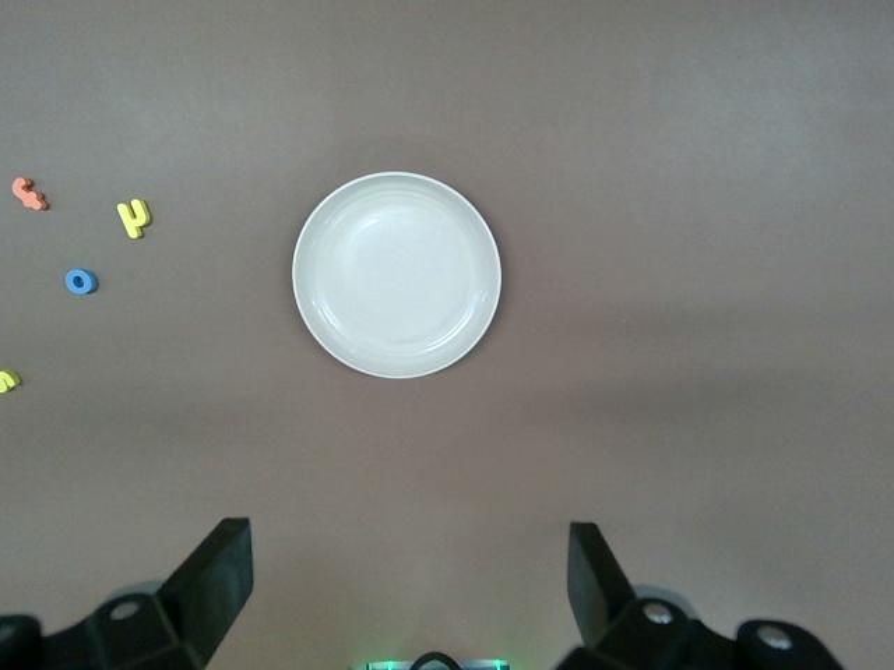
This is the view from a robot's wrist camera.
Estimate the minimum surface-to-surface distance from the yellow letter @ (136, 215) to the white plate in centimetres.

14.6

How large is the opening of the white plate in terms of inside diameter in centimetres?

18.6

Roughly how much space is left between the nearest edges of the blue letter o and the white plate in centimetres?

20.0

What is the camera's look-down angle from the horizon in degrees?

76

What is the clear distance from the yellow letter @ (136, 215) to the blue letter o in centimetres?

5.6

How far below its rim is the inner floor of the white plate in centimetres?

1.7

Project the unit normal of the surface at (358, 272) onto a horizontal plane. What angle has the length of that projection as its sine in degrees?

3

